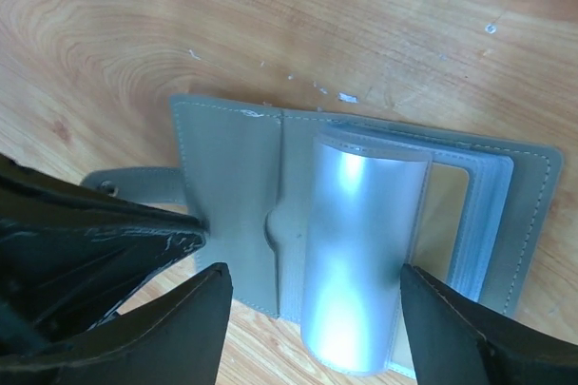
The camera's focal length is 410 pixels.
**Which way is the wallet at 333,189 from the fingertips, left or right, and how far?**
0.011 m to the right.

**What is the depth gap between the gripper fingertips and the wallet at 333,189, along the approach direction only?**
0.020 m.

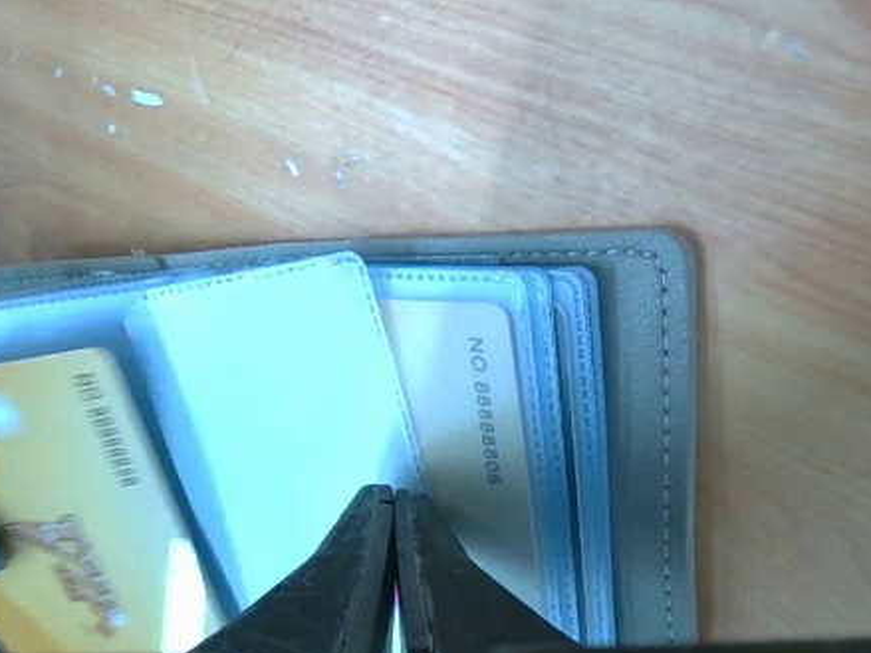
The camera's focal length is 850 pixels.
**Which way is the yellow-orange credit card at 16,435 from the fingertips, left or right, and how far?**
0.070 m to the left.

**What is the depth gap between the gripper fingertips and the yellow-orange credit card at 16,435, along the approach direction only?**
0.019 m.

